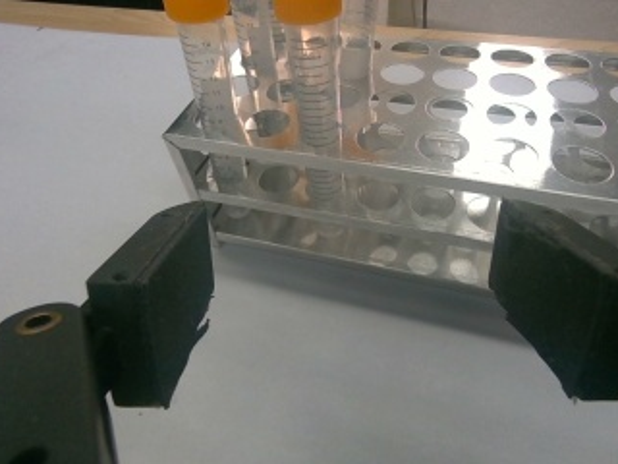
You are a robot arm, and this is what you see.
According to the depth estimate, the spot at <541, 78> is 0.18 metres from the camera.
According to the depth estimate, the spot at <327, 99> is 0.15 metres from the camera.
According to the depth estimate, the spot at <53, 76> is 0.37 metres from the camera.
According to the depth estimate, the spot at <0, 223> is 0.25 metres from the camera.
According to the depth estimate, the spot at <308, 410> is 0.17 metres from the camera.
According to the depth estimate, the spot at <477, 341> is 0.18 metres from the camera.
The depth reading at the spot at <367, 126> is 0.16 metres.
